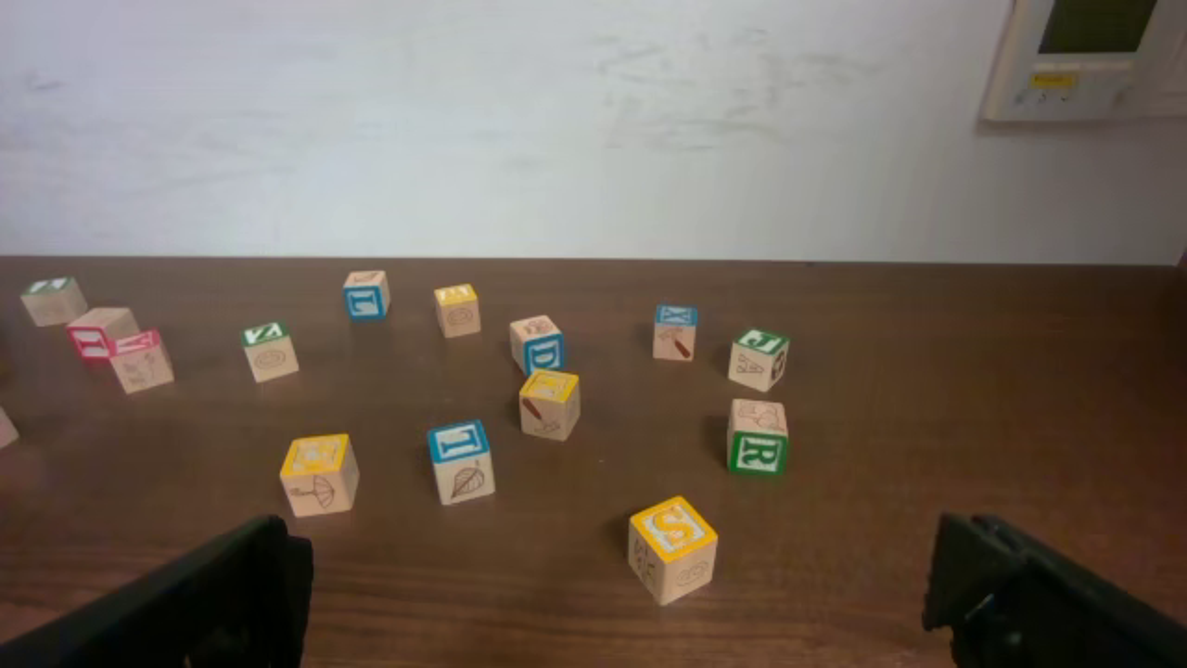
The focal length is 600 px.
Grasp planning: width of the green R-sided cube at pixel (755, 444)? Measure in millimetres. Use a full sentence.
The real width of the green R-sided cube at pixel (755, 444) is roughly 32 mm.
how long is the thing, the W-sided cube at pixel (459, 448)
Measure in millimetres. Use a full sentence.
The length of the W-sided cube at pixel (459, 448) is about 41 mm.
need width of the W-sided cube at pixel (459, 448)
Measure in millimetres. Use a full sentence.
The W-sided cube at pixel (459, 448) is approximately 29 mm in width.
